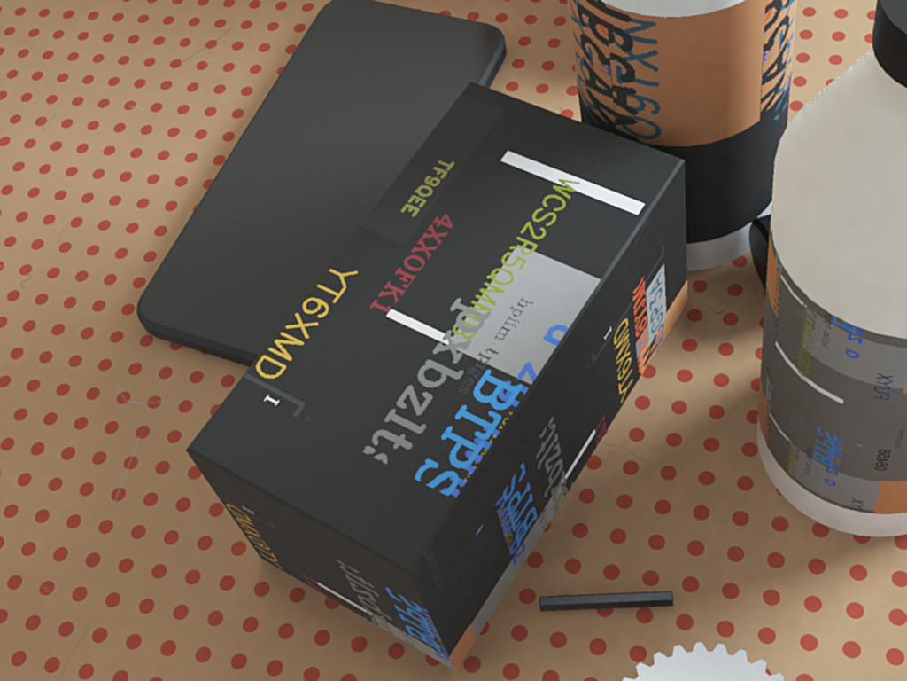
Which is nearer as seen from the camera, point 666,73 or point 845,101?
point 845,101

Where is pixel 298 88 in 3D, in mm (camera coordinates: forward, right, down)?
(492, -57, -92)

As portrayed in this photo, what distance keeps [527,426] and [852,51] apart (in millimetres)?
213

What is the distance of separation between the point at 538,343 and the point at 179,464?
140 mm

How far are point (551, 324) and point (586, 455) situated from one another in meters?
0.067

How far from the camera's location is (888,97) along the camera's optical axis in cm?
26.3

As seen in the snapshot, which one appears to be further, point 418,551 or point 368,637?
point 368,637

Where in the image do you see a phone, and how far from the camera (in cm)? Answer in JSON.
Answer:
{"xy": [312, 169], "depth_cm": 47.0}

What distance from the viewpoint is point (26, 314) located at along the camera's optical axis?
0.466 meters

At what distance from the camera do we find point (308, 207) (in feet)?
1.514

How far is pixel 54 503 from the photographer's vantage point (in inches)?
16.70

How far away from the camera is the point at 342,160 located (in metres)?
0.470

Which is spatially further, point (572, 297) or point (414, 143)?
point (414, 143)

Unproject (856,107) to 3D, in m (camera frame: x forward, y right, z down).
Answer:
(0.271, 0.081, -0.047)

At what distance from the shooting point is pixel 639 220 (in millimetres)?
359

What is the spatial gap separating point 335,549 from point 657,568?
0.098 m

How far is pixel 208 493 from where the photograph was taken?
41.7 centimetres

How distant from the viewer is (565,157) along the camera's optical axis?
374 millimetres
